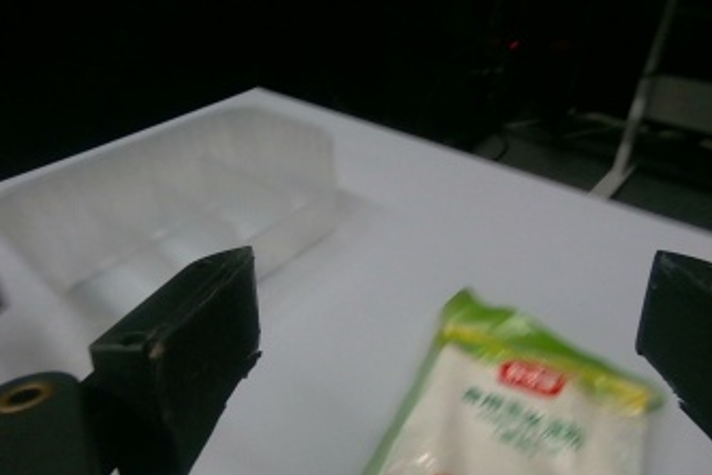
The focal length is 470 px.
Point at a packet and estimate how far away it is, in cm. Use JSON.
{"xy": [520, 426], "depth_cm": 26.2}
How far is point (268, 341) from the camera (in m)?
0.345
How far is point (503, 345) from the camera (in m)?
0.310
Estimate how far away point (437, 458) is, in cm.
23.7
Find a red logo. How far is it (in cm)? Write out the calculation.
Location: (529, 375)
Opposite edges: (502, 368), (563, 386)
Size in pixels = √((563 − 502)² + (386 − 368)²) = 64 px
Real size ≈ 3.8 cm
Depth = focal length × real size / size in pixels = 470 × 3.8 / 64 = 27.9 cm
